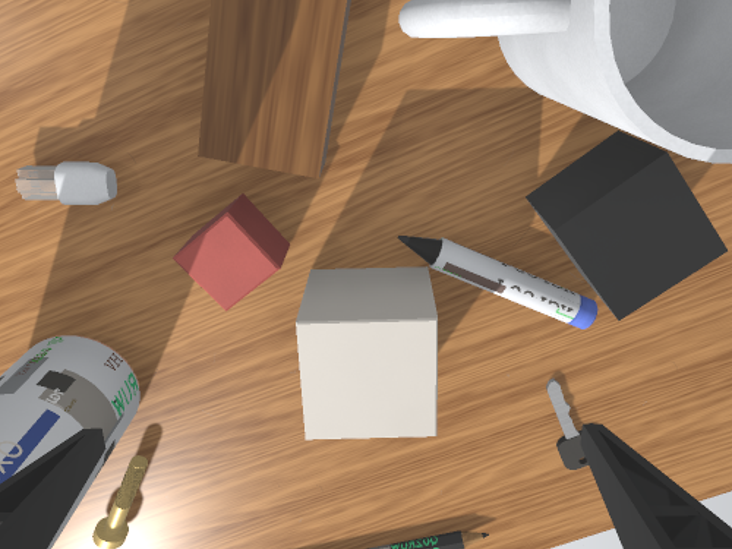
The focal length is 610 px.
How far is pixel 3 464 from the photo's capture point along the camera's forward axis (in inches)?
7.73

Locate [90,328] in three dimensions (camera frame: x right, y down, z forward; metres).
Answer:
(-0.119, 0.023, 0.268)

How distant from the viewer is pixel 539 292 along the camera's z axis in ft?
0.800

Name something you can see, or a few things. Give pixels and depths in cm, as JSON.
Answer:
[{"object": "marker", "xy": [504, 280], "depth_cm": 24.2}, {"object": "cube", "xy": [233, 252], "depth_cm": 22.3}, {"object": "plug", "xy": [68, 183], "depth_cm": 23.1}, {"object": "block", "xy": [368, 353], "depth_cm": 21.4}, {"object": "mug", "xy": [707, 16], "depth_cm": 18.8}]

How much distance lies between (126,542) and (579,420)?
0.231 metres

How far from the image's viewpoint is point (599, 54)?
119mm

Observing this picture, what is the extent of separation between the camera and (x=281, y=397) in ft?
0.919

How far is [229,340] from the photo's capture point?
269 millimetres

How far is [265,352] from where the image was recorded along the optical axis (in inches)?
10.68

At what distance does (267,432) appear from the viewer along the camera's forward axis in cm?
28.8

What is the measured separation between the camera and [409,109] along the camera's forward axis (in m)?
0.229

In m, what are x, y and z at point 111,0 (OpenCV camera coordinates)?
(-0.090, -0.098, 0.218)
